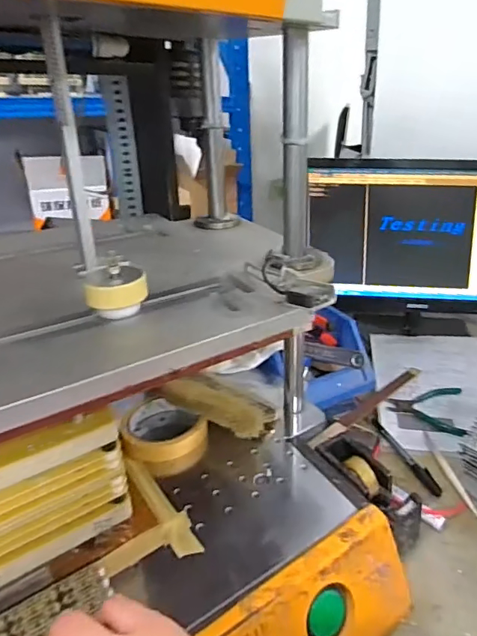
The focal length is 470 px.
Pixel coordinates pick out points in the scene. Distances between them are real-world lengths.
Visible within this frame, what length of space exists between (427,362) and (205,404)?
0.437 metres

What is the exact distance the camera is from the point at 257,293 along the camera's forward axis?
0.441 meters

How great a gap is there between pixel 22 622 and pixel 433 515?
0.399 meters

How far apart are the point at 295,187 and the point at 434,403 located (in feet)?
1.448

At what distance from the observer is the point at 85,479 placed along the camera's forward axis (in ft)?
1.337

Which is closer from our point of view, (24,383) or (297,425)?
(24,383)

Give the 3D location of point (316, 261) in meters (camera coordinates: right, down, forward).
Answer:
(0.088, -0.064, 0.505)

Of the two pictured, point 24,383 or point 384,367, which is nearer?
point 24,383

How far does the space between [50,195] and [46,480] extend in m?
1.494

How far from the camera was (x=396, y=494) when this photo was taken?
1.828ft

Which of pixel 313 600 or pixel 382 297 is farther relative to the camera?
pixel 382 297

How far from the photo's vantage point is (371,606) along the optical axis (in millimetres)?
437

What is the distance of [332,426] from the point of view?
2.219 feet

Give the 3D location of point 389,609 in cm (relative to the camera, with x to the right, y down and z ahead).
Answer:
(14.3, 26.4, 44.7)

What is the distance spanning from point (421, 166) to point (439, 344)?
328 mm

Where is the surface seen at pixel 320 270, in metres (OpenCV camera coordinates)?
(0.094, -0.055, 0.508)

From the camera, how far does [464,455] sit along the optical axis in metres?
0.549

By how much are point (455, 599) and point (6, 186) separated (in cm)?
220.6

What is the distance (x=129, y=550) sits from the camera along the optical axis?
454 mm

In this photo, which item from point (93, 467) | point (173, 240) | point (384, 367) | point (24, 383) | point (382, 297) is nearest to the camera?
point (24, 383)

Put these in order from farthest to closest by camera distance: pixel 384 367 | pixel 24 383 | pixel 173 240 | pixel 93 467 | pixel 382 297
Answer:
pixel 382 297 > pixel 384 367 > pixel 173 240 > pixel 93 467 > pixel 24 383

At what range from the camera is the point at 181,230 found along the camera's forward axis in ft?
2.085

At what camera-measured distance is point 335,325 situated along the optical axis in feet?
2.454
